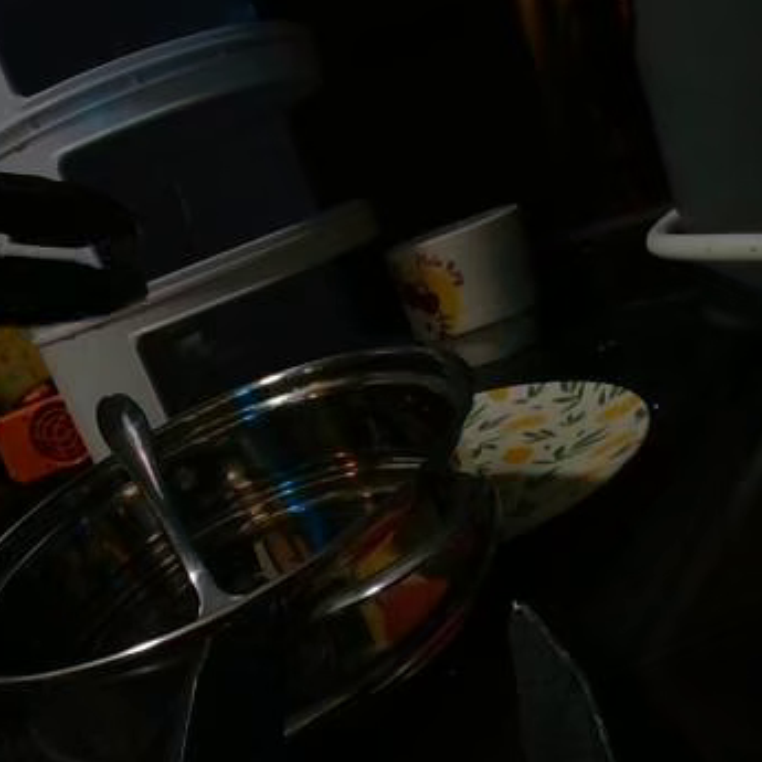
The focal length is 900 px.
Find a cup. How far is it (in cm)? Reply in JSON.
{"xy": [462, 279], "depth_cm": 52.0}
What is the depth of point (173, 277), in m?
0.479
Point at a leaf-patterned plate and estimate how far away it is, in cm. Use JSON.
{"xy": [551, 440], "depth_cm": 37.5}
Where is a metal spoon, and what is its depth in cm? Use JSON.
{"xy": [124, 422], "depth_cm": 24.5}
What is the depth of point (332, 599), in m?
0.188
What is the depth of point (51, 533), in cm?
29.7
